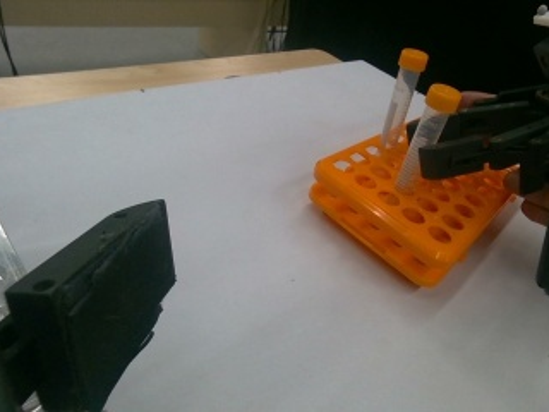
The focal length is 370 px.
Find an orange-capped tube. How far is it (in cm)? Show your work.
Location: (412, 57)
Edge pixels: (391, 146), (415, 50)
Size in pixels = sqrt((415 - 391)**2 + (146 - 50)**2) = 99 px
Physical size ~ 8.2 cm
Depth = focal length * physical size / size in pixels = 370 * 8.2 / 99 = 30.6 cm
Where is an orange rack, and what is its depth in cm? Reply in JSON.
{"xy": [421, 227], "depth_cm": 26.0}
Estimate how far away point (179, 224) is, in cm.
27.5
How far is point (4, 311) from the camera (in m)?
0.126
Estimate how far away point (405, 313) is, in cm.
26.2
